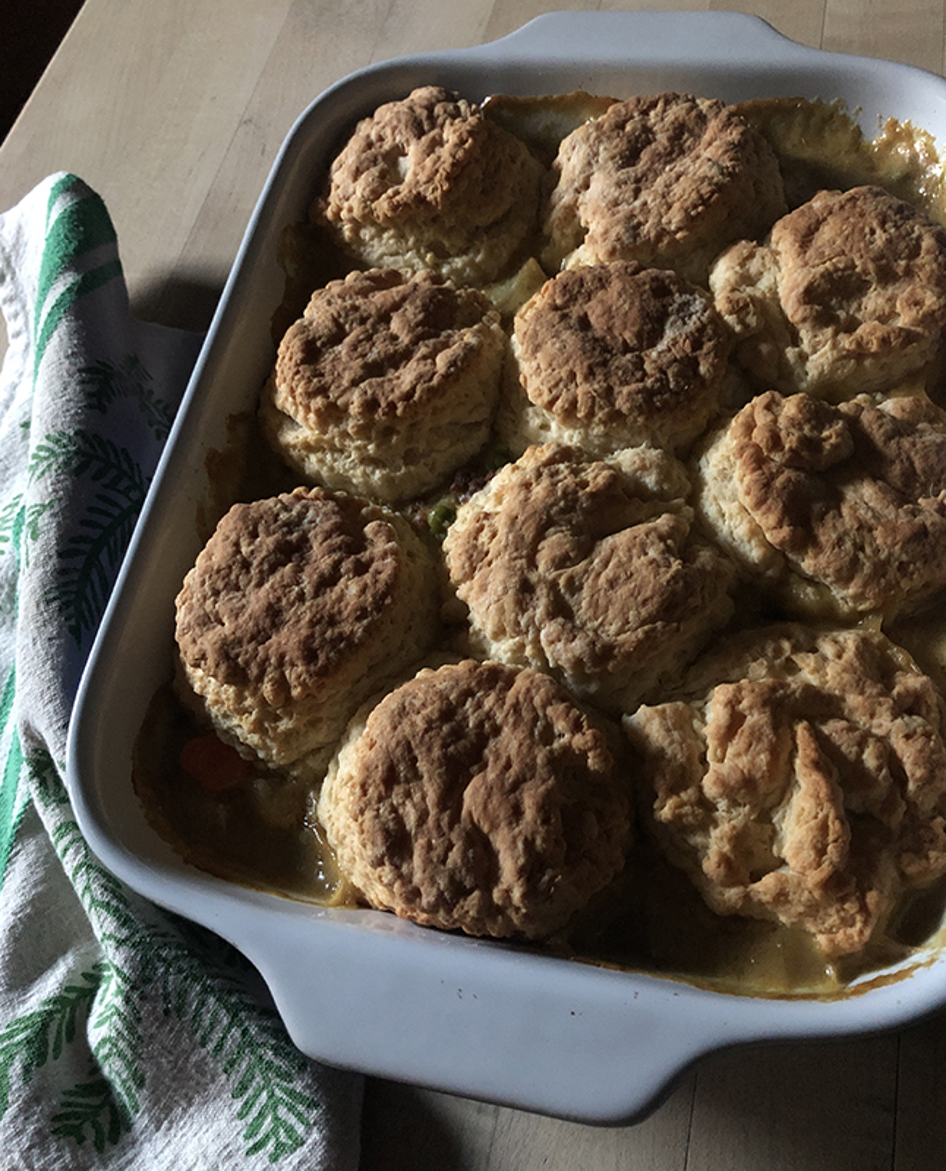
How much more depth does the baking dish handle at (652, 38) have than the golden brown biscuit at (476, 801)? Measure in meters. Answer: 0.102 meters farther.
Give me the range from the camera to the sliced carrot at (213, 763). Measure in meters. Answer: 0.413 meters from the camera.
Which is nearer in depth, the spot at (286, 832) or the spot at (252, 6)? Answer: The spot at (286, 832) is the nearer one.
Work out how far the golden brown biscuit at (476, 801) is from the sliced carrot at (213, 763). Measure in meters. Answer: Somewhere around 0.082 meters.
Depth reading at the spot at (939, 788)? Measure in meters. Answer: The camera is 0.366 meters from the spot at (939, 788).
what is distance of the spot at (513, 745) to the camera
Measure in meters. Answer: 0.375 meters, roughly.
Between the baking dish handle at (652, 38) and the spot at (513, 745), how far is it? Measure in meters. Answer: Close to 0.232 meters.
